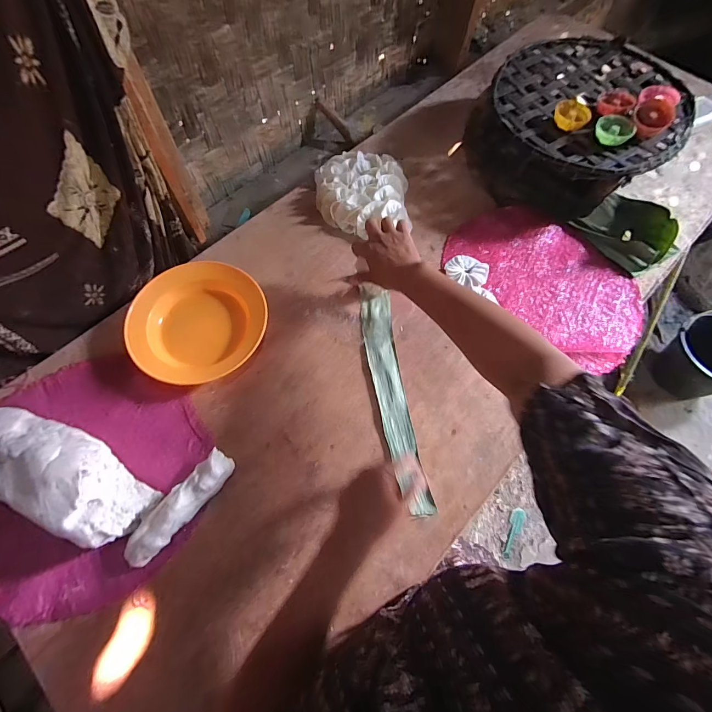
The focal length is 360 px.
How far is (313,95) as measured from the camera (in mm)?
850

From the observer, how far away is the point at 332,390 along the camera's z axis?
1.923 feet

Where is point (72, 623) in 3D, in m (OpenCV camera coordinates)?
(-0.349, 0.330, 0.449)

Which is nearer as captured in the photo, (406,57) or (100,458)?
(100,458)

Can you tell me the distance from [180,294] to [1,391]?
0.31 m

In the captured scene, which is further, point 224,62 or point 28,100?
point 224,62

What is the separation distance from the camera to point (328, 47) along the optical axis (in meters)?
0.80

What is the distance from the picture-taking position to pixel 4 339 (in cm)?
53.5

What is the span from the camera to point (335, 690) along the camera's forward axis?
279 mm

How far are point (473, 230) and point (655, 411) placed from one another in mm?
1475

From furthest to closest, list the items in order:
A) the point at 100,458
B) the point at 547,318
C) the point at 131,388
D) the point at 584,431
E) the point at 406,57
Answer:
the point at 406,57 > the point at 547,318 > the point at 131,388 > the point at 100,458 > the point at 584,431

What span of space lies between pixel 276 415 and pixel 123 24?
525mm

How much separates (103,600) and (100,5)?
699 millimetres

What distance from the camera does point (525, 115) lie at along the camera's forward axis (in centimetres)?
69.0

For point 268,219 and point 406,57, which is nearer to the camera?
point 268,219

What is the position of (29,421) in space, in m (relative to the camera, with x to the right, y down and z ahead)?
(-0.442, 0.088, 0.495)

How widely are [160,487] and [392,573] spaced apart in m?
0.34

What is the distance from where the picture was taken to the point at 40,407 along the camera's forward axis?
554 mm

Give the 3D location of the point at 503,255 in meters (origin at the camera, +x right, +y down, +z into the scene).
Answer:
(0.283, -0.193, 0.700)

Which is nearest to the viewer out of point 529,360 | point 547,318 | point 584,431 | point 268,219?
point 584,431

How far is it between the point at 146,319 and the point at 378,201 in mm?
461

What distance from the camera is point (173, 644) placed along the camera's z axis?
0.45m

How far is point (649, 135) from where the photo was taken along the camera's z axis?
63.9 cm
